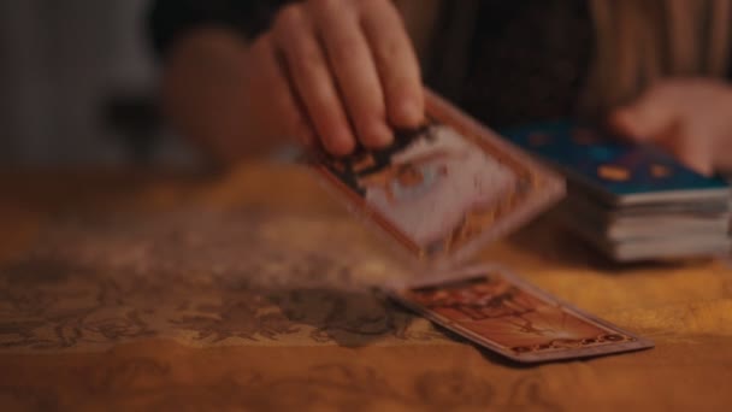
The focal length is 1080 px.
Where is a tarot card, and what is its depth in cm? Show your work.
Location: (515, 317)
Opposite edges: (390, 293), (650, 346)
Span in pixels = √((650 − 390)² + (346 − 293)²) = 265 px
Real span ≈ 10.5 cm
Depth = focal length × real span / span in pixels = 1080 × 10.5 / 265 = 42.8 cm
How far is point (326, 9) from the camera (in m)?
0.47
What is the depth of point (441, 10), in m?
0.60
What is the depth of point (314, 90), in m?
0.46
